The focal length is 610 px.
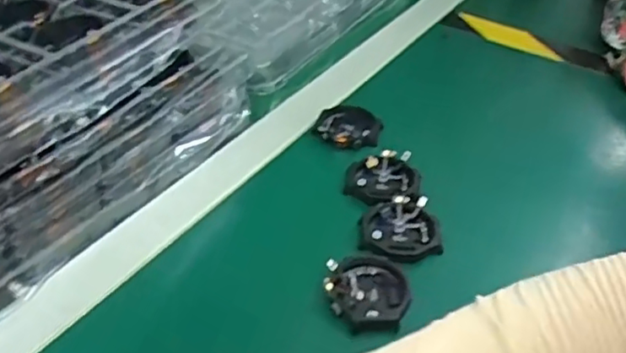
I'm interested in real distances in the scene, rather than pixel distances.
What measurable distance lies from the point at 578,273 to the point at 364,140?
8.96 inches

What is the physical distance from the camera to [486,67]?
0.597 m

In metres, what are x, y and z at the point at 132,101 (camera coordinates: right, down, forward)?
(-0.120, -0.050, 0.405)

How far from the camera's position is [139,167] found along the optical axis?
0.432m

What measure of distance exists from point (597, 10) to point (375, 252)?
0.492m

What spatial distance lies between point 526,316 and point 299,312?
9.02 inches

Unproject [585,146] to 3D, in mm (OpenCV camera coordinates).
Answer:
(282, -31, 628)

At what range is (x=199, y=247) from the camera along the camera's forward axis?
0.469m

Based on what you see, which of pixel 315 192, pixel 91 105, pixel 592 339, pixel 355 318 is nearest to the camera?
pixel 592 339

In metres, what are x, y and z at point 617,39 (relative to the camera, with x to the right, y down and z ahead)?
(0.297, -0.133, 0.590)

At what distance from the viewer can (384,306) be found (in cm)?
36.5

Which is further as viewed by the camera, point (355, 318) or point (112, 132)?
point (112, 132)

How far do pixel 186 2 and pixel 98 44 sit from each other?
79mm

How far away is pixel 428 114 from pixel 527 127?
0.104 meters

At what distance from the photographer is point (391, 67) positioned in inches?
24.84

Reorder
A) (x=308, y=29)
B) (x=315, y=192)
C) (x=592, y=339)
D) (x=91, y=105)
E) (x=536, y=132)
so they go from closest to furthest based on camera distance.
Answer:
(x=592, y=339) → (x=91, y=105) → (x=315, y=192) → (x=308, y=29) → (x=536, y=132)

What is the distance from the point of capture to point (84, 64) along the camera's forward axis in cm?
38.7

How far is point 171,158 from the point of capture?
0.451 meters

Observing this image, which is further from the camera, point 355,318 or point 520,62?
point 520,62

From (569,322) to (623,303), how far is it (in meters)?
0.027

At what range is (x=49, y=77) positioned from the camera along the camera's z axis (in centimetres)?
37.1

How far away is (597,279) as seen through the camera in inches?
11.51

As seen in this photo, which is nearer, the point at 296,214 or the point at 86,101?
the point at 86,101
